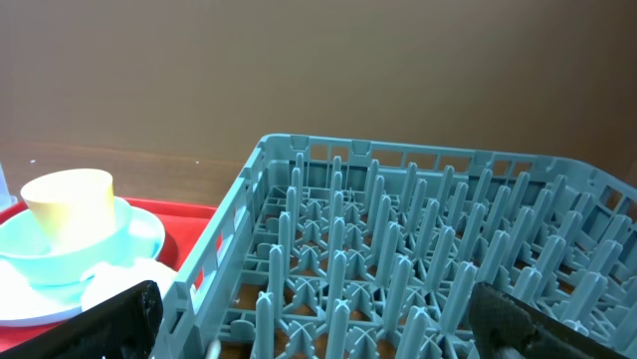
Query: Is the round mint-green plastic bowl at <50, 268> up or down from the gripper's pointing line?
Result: Shift down.
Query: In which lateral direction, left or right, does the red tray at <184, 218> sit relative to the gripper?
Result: Pretty sure it's left.
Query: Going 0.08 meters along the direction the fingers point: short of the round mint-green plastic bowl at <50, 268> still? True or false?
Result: True.
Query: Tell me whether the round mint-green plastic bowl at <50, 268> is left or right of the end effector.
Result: Pretty sure it's left.
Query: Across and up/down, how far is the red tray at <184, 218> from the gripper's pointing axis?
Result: The gripper should go 0.182 meters to the left and 0.163 meters down.
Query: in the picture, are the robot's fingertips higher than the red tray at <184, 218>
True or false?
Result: False.
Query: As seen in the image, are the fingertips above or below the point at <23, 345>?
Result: In the image, the fingertips are above the point at <23, 345>.
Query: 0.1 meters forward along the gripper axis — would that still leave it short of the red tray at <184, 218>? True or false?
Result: True.
